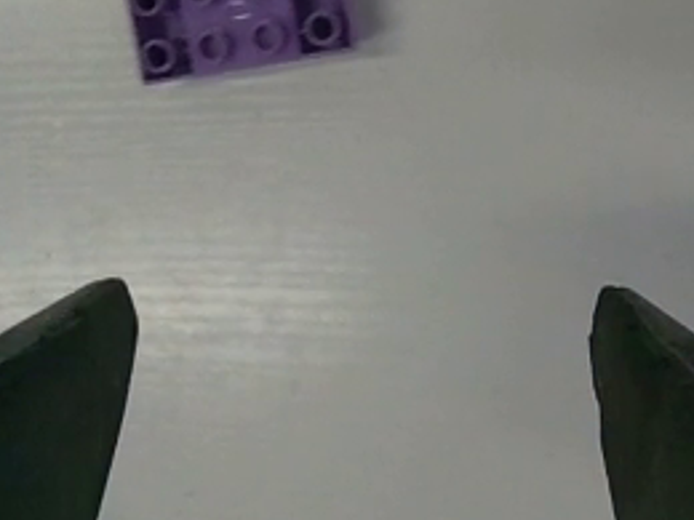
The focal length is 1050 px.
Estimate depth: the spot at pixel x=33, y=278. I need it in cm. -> roughly 34.0cm
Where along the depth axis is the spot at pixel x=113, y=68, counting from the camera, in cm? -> roughly 31.9cm
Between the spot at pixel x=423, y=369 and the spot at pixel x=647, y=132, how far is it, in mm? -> roughly 99mm
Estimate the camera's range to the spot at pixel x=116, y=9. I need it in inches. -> roughly 12.4in
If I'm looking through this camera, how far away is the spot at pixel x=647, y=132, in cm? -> roughly 29.7cm
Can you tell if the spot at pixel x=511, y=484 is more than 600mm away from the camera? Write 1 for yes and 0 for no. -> 0
